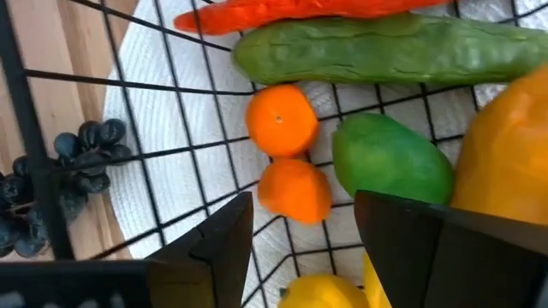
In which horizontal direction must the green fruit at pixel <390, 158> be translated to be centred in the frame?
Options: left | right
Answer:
left
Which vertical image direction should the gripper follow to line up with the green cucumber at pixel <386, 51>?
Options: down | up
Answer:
up
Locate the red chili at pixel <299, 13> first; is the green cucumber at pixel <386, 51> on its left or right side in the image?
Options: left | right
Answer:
right
